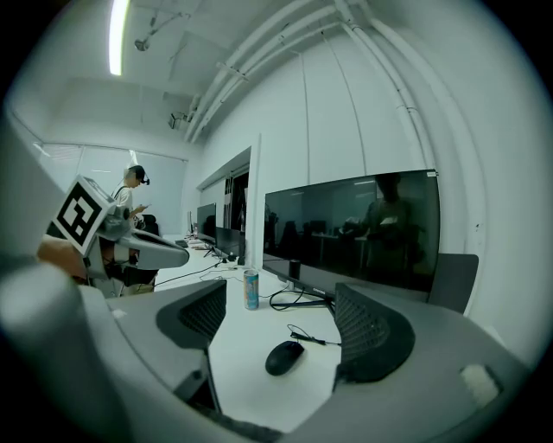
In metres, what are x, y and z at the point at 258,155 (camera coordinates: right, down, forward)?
(-0.169, -0.533, 1.021)

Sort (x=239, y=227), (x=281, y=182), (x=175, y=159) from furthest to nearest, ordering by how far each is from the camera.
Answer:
1. (x=175, y=159)
2. (x=239, y=227)
3. (x=281, y=182)

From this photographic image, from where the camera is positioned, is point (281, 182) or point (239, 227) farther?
point (239, 227)

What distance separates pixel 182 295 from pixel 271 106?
1380 mm

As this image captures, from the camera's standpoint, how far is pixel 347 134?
0.541 meters

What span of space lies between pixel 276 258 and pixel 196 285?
489mm

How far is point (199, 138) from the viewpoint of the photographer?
94.76 inches

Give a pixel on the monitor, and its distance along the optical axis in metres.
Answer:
[354, 229], 0.325 metres

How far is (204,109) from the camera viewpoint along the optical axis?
5.262 feet

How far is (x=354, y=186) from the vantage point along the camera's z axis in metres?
0.327

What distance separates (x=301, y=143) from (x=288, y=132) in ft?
0.552

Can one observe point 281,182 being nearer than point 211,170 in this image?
Yes

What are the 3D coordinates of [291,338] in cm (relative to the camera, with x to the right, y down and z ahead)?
(3.6, 34.2, 29.4)

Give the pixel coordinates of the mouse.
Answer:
(283, 356)

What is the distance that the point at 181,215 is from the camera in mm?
2340

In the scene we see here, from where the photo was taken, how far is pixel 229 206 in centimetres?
172.7

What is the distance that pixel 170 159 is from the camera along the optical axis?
2072mm

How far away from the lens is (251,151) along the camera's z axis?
106.8 centimetres

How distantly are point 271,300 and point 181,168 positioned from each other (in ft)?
9.895
